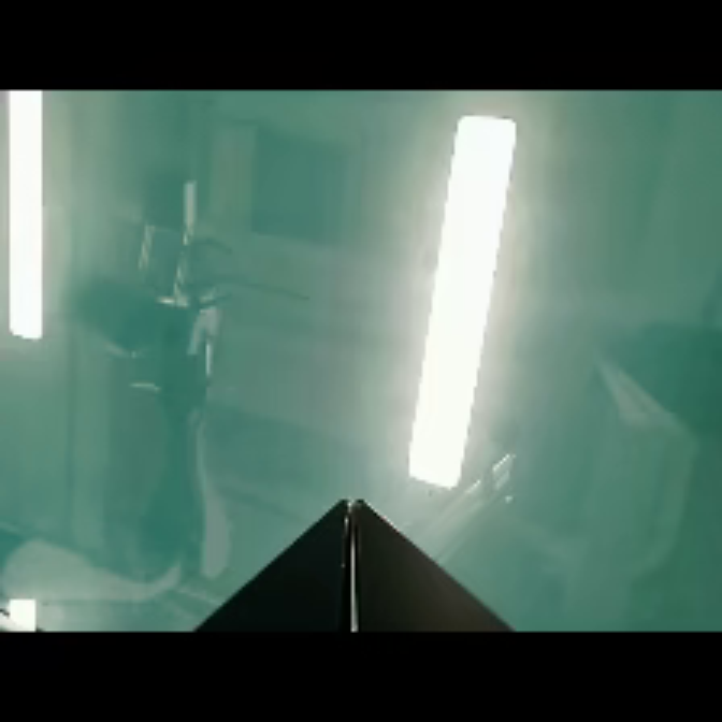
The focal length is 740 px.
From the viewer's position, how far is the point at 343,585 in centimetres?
13.9

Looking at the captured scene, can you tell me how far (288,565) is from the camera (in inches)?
5.13

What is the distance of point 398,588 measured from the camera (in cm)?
12.0

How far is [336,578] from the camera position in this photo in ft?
0.440

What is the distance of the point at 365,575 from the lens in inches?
5.34

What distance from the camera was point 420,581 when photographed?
0.122 m

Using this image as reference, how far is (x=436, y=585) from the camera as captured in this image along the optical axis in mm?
121
